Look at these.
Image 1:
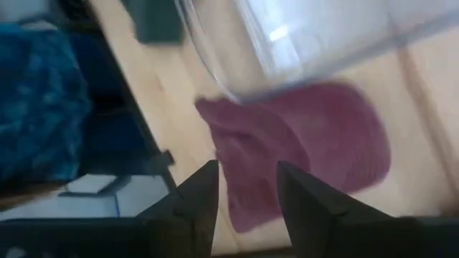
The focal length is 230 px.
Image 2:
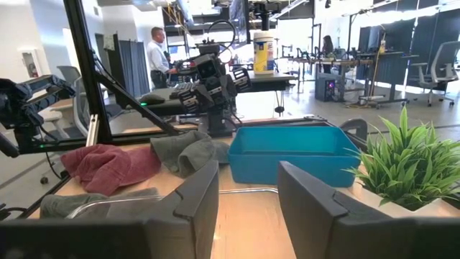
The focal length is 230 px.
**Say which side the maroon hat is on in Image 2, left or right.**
left

